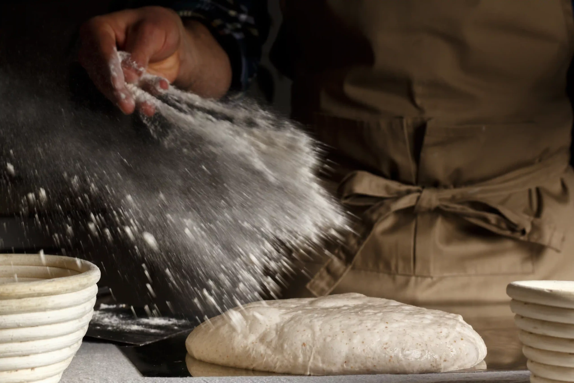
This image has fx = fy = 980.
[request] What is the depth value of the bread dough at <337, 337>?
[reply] ~89.3 cm
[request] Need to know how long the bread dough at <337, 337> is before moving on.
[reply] ~27.0 cm
